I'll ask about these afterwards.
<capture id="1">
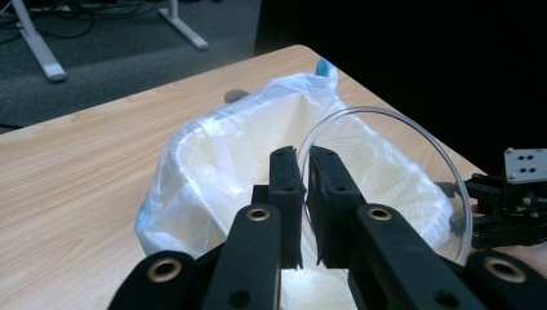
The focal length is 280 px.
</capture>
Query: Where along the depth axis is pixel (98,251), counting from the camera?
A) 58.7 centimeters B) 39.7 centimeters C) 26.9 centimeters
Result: C
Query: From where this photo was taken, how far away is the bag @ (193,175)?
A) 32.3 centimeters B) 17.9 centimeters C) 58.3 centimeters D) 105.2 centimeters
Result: B
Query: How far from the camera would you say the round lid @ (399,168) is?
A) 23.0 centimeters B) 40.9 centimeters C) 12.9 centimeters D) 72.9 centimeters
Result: A
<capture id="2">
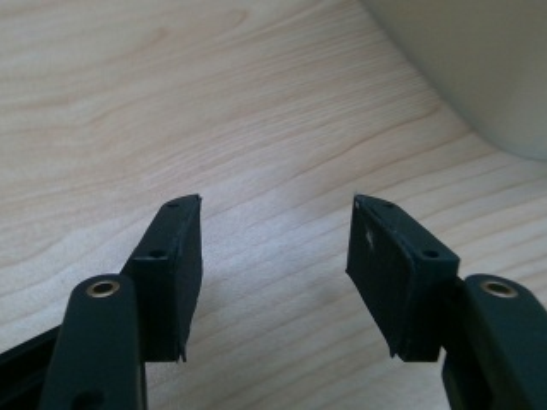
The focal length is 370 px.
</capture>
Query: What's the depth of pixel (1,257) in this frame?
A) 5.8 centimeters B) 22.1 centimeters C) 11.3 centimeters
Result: C
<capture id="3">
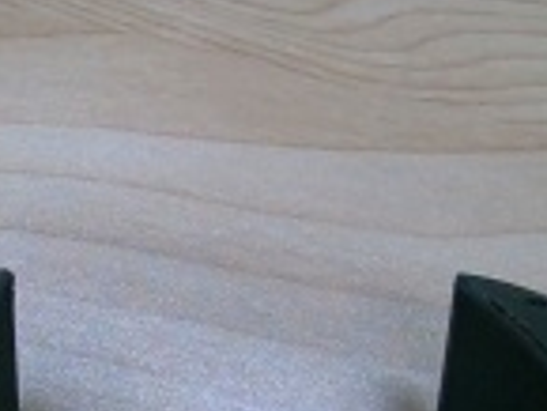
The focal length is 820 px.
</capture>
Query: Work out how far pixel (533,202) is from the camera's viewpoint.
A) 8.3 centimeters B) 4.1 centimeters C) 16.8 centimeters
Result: C
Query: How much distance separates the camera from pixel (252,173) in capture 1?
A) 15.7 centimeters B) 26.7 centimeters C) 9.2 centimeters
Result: B
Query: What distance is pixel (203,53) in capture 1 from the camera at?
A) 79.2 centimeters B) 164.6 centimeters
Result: B
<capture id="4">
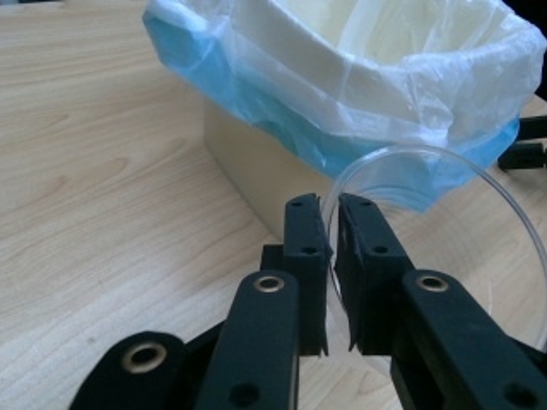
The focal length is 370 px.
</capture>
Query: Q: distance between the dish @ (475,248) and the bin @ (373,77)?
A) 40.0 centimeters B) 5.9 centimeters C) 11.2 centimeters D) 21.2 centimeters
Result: D
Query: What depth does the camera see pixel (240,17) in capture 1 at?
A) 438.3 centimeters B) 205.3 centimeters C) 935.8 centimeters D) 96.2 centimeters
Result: B
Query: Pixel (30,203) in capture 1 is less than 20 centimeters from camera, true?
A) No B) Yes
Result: A
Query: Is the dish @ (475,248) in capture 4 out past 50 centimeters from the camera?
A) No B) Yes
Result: A
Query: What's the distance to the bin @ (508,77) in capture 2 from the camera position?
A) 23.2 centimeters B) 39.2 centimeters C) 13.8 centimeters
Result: C
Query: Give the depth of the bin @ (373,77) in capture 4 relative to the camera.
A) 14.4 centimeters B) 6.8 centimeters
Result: A
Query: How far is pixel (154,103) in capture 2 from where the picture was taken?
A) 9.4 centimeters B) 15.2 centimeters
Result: B
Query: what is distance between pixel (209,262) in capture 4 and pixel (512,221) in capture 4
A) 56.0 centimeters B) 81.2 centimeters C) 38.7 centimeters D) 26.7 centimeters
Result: D
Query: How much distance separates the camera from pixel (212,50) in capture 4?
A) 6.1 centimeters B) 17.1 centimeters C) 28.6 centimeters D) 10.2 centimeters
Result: B
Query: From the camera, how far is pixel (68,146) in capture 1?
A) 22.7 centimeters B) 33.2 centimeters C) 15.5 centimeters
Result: B
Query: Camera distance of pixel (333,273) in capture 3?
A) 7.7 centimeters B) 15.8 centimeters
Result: B
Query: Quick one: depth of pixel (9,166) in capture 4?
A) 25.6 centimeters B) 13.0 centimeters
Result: A
